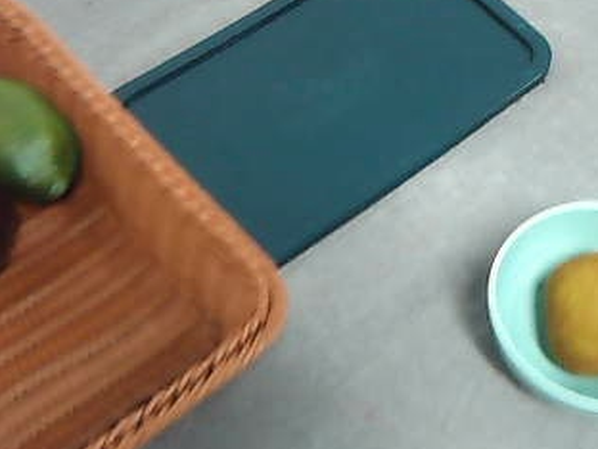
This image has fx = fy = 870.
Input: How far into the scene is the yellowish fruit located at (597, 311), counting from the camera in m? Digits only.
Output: 0.442
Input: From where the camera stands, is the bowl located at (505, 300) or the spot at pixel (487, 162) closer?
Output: bowl located at (505, 300)
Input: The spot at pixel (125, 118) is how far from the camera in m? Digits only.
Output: 0.501
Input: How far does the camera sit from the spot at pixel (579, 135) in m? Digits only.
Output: 0.560
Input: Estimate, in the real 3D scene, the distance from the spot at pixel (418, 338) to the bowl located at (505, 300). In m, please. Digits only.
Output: 0.054
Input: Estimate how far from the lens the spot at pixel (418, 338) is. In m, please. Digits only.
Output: 0.490
